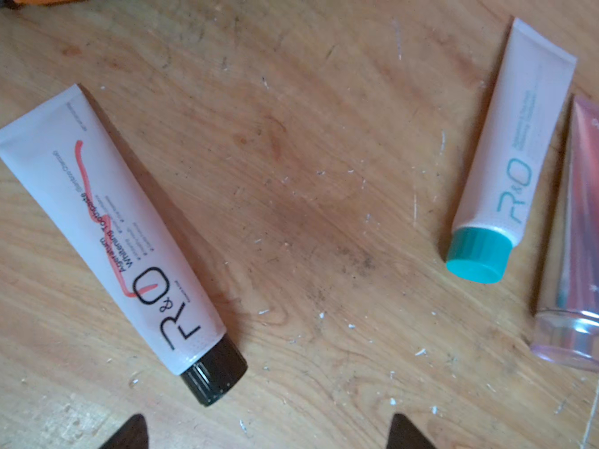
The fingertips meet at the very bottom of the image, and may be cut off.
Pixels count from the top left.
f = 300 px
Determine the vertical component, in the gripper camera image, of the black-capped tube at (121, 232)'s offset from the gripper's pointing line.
up 3.7 cm
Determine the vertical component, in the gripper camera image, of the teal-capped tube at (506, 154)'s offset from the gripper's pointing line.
up 6.2 cm
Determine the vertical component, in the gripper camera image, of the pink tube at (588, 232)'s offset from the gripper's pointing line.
up 2.1 cm
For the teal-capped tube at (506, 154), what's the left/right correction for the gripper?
right 13.7 cm
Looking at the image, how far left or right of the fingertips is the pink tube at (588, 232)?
right 19.6 cm
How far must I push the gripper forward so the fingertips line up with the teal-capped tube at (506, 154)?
~11.4 cm
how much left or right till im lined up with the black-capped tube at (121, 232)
left 6.5 cm
